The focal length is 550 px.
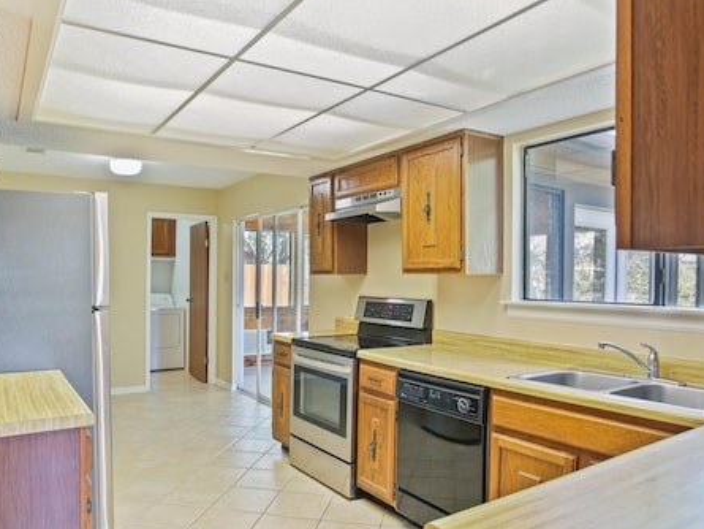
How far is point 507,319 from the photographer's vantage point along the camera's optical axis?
3118mm

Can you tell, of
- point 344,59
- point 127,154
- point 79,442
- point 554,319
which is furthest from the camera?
point 127,154

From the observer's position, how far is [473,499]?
248 centimetres

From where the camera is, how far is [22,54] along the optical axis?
217 cm

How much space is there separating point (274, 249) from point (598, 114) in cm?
359

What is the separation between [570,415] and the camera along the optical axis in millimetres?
2100

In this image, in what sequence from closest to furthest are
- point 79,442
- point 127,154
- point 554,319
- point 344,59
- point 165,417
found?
point 79,442 < point 344,59 < point 554,319 < point 127,154 < point 165,417

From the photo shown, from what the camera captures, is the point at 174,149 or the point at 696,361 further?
the point at 174,149

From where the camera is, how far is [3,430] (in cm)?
158

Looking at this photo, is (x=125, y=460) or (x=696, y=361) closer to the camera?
(x=696, y=361)

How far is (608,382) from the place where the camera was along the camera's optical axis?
250 centimetres

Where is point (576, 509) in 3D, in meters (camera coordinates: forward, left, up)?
(1.01, -0.41, -0.45)

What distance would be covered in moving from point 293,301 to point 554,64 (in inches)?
146

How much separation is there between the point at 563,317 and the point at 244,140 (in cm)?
219

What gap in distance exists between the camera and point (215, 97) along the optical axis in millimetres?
2708

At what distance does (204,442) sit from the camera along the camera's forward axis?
431cm

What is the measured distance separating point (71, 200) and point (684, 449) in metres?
2.60

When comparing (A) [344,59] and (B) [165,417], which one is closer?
(A) [344,59]

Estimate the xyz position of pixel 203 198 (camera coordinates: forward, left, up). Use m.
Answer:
(6.54, 1.76, 0.77)

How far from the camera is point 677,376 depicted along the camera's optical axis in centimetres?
236

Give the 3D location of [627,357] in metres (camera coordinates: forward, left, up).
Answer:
(2.53, -1.25, -0.42)

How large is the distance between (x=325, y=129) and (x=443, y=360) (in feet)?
4.94

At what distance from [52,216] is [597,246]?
8.81 ft
